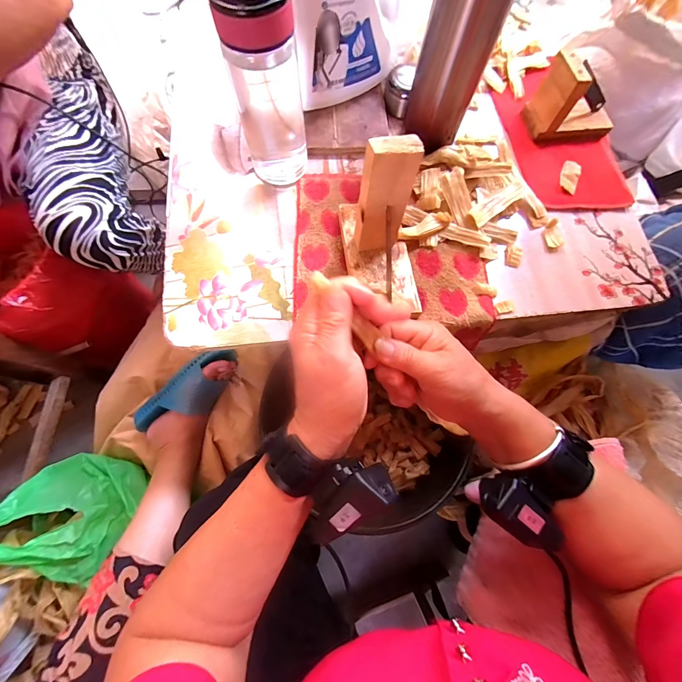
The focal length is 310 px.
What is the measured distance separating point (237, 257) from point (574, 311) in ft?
1.325

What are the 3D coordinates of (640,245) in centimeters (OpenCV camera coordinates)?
(38.4, -12.3, 40.3)

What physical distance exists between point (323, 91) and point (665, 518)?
1.833 feet

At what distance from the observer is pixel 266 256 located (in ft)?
1.224

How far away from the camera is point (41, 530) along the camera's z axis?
22.08 inches

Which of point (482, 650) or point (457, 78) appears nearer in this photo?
point (482, 650)

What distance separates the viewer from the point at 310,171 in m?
0.406

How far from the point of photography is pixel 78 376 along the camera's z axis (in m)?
0.663

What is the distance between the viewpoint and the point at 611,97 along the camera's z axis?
56.0 cm

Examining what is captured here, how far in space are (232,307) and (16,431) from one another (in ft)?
2.666

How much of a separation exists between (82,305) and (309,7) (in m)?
0.602

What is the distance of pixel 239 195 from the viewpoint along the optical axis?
39.4 centimetres

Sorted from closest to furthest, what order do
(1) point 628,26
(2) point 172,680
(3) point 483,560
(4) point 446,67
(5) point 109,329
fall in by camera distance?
(2) point 172,680 → (4) point 446,67 → (3) point 483,560 → (1) point 628,26 → (5) point 109,329

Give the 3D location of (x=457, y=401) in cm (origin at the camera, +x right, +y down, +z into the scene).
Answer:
(9.3, 4.8, 25.0)

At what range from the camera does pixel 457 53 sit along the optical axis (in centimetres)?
32.6

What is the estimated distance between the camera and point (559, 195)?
0.412 metres

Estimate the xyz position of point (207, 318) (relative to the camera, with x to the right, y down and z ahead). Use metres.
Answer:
(-0.147, -0.024, 0.345)

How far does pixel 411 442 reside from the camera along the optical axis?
0.526 metres

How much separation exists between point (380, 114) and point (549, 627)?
62.3cm

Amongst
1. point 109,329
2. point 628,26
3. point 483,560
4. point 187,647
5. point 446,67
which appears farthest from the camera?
point 109,329

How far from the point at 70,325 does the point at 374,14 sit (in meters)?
0.695

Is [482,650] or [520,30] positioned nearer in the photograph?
[482,650]
